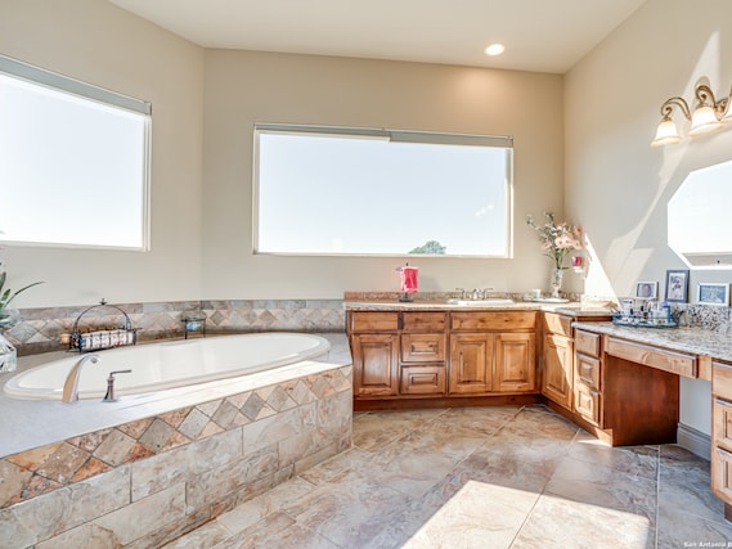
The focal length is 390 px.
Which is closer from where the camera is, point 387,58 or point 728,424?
point 728,424

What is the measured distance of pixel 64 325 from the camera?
2692mm

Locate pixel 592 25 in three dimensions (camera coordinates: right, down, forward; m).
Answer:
(1.78, -1.96, 2.97)

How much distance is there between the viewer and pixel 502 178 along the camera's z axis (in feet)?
12.1

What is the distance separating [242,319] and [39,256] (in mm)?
1409

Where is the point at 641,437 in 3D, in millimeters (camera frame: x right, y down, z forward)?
(1754, 1040, 2394)

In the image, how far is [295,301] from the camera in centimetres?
344

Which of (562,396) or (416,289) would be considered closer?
(562,396)

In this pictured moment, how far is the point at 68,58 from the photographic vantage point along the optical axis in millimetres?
2700

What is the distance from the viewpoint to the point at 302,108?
3.45 metres

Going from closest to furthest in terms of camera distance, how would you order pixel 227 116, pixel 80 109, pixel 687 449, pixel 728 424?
1. pixel 728 424
2. pixel 687 449
3. pixel 80 109
4. pixel 227 116

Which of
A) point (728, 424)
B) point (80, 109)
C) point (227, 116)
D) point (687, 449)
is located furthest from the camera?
point (227, 116)

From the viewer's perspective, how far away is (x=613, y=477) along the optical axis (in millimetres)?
2015

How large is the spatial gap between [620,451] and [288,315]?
8.52ft

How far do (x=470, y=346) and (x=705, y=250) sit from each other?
161 cm

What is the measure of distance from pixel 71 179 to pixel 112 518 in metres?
2.35

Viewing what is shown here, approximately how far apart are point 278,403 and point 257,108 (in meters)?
2.60

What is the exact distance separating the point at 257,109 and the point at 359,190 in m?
1.11

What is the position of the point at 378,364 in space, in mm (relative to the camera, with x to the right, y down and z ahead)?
(105, 699, 3000)

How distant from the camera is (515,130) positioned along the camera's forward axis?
3647mm

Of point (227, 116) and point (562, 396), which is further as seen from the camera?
point (227, 116)

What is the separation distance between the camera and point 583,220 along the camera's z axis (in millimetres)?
3371

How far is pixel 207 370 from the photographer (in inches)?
117
